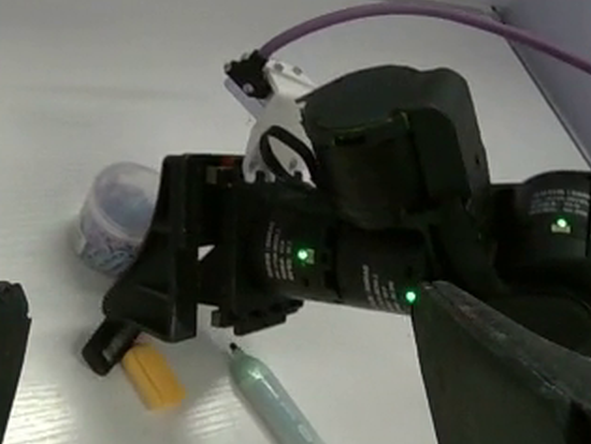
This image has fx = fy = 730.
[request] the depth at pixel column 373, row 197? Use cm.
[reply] approx. 31.4 cm
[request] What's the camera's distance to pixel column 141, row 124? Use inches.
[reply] approx. 22.5 in
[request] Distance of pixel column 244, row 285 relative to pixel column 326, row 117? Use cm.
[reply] approx. 12.1 cm
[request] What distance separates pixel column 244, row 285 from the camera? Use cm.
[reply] approx. 39.2 cm
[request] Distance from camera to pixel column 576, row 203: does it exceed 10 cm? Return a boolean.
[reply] true
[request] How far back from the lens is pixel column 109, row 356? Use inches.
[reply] approx. 17.1 in
